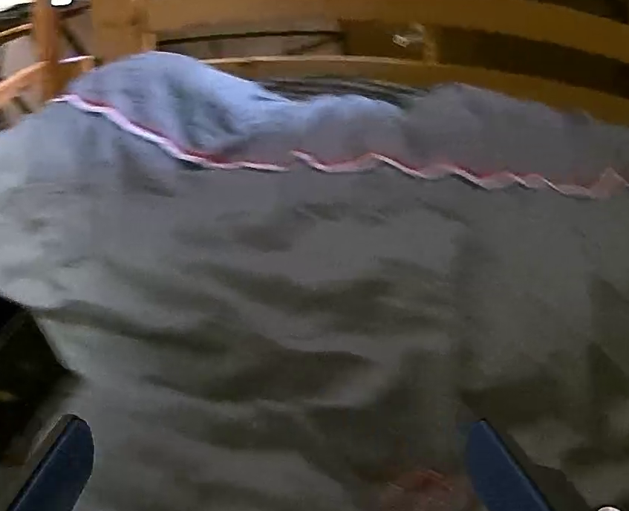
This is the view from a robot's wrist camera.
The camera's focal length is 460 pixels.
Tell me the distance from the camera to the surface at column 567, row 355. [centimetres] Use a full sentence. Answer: The surface at column 567, row 355 lies at roughly 26.3 cm from the camera.
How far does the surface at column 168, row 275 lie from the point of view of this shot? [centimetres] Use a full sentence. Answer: The surface at column 168, row 275 appears at a camera distance of 34.2 cm.
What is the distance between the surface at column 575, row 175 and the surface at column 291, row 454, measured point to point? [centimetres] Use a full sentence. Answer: The distance of the surface at column 575, row 175 from the surface at column 291, row 454 is about 41.6 cm.
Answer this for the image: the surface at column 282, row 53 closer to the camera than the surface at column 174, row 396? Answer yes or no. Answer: No.
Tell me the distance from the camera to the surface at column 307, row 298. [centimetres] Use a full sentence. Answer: Judging by eye, the surface at column 307, row 298 is 32.5 cm from the camera.
